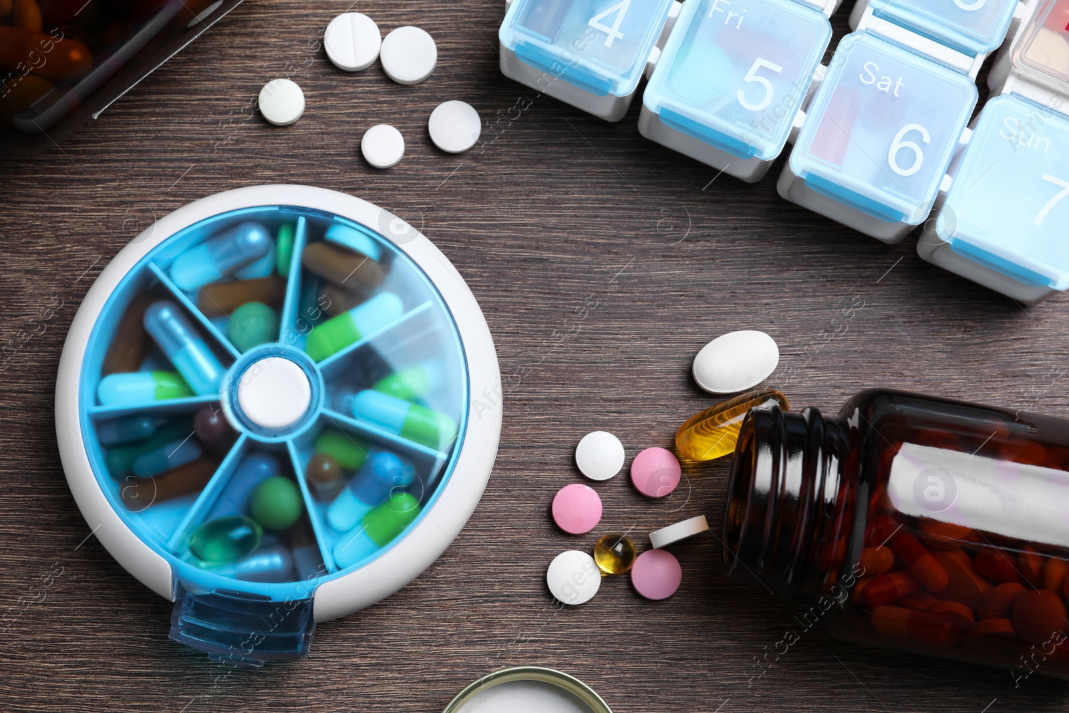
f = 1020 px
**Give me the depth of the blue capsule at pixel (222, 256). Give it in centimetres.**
19.6 cm.

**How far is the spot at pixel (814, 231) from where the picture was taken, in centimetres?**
21.2 cm.

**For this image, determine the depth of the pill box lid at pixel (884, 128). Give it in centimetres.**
20.1 cm.

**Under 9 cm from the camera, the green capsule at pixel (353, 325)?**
No.

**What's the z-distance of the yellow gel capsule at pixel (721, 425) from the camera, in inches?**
7.9 in.

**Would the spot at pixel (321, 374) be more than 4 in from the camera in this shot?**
Yes.

